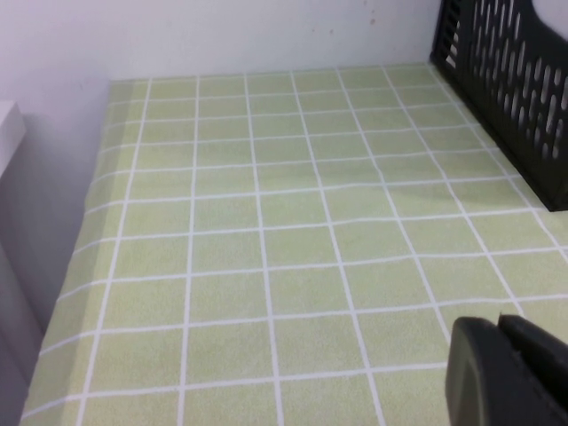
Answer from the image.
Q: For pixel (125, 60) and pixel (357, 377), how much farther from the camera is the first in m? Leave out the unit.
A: 0.270
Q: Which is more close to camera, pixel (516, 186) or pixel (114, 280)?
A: pixel (114, 280)
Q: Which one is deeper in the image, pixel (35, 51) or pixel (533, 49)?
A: pixel (35, 51)
